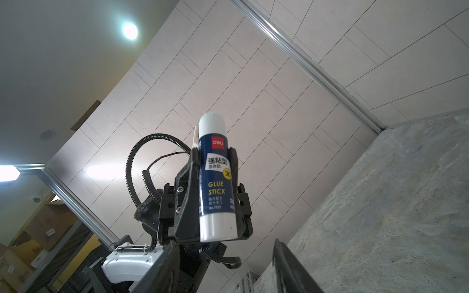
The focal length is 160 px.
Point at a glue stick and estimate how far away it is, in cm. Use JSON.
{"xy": [217, 216], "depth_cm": 10.4}
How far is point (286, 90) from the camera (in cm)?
68.2
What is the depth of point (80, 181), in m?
0.709
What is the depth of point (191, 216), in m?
0.145
